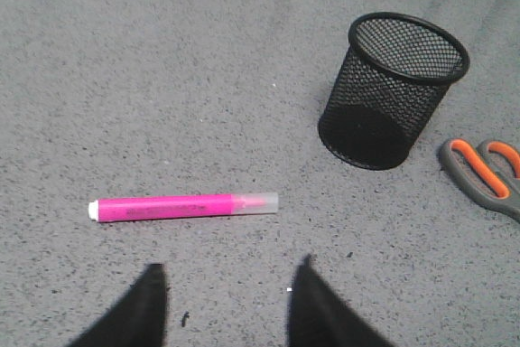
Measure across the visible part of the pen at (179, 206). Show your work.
Actual size ≈ 13.2 cm
Endpoints: (88, 211), (277, 201)
Size in the image = sqrt((277 - 88)^2 + (211 - 201)^2) = 189 px
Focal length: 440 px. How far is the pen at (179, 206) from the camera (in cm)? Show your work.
Distance = focal length * actual size / size in the image = 440 * 13.2 / 189 = 30.7 cm
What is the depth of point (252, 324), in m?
0.27
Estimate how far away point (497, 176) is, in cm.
37.2
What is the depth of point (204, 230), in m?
0.31
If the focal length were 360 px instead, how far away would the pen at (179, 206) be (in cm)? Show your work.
Distance = focal length * actual size / size in the image = 360 * 13.2 / 189 = 25.1 cm
